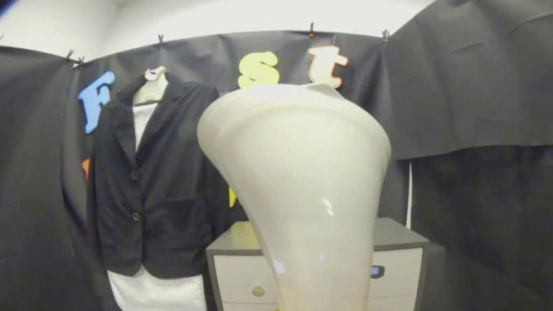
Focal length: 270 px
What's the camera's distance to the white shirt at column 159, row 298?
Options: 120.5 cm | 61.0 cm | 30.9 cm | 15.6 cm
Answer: 61.0 cm
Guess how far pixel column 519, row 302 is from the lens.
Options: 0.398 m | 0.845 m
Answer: 0.398 m
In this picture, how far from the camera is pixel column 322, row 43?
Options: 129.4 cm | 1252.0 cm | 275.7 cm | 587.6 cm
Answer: 129.4 cm
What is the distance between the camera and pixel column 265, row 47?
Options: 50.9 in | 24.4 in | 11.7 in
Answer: 50.9 in
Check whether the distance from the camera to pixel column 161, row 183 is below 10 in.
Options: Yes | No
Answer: No
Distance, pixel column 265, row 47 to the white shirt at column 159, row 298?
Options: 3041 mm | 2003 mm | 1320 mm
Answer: 1320 mm
